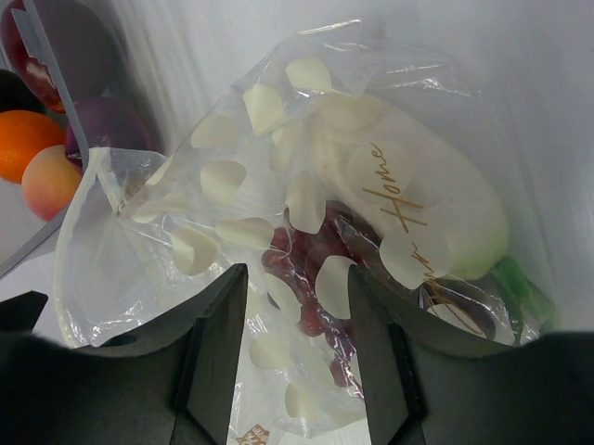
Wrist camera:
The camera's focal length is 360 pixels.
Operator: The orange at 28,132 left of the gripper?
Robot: Yes
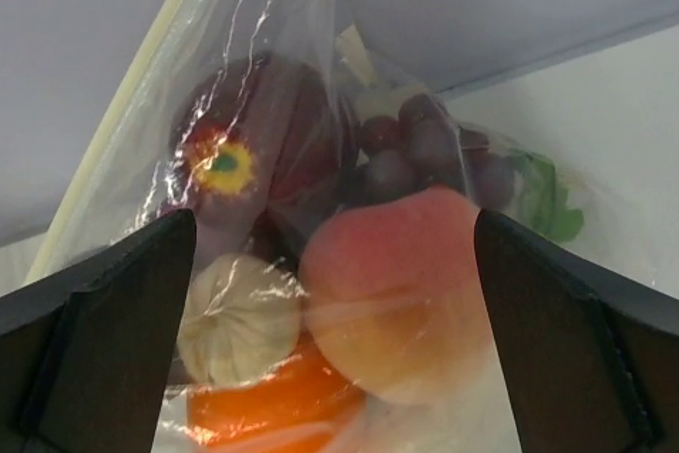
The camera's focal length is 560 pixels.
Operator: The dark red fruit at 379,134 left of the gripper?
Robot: No
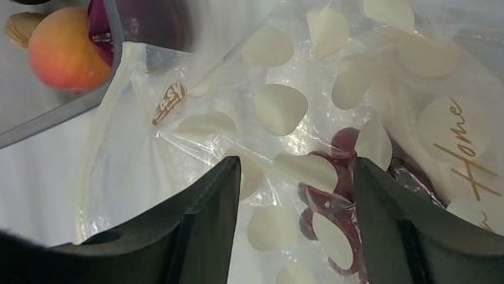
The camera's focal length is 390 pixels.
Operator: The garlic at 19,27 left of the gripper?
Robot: Yes
